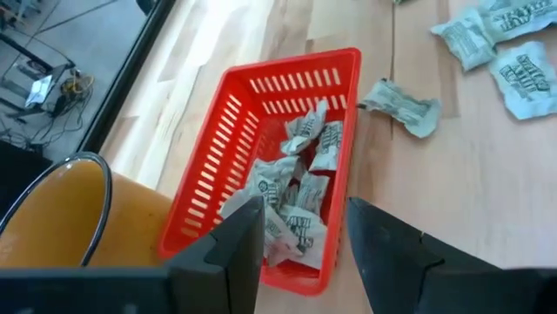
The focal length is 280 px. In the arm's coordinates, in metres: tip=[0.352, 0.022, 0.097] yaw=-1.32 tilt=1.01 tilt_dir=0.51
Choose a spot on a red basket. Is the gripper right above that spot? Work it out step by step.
Red basket: at (270, 92)
Where the gripper would land: (329, 238)
Offset right in the picture ~ -0.039 m
Offset up in the picture ~ 0.132 m
Picture right, in the arm's axes = (cos(yaw), sin(yaw)) = (cos(-1.32), sin(-1.32)) = (0.248, -0.969)
Picture up, in the arm's axes = (-sin(yaw), cos(yaw)) = (0.969, 0.248)
Move = offset right * picture right + offset up * picture up = -0.039 * (0.248, -0.969) + 0.132 * (0.969, 0.248) = (0.118, 0.071) m
Target = tip + move = (0.352, 0.022) + (0.118, 0.071) = (0.470, 0.093) m
Length of the move = sqrt(0.118**2 + 0.071**2) = 0.138 m
Lined up (within 0.02 m)? 0.138 >= 0.02, so no
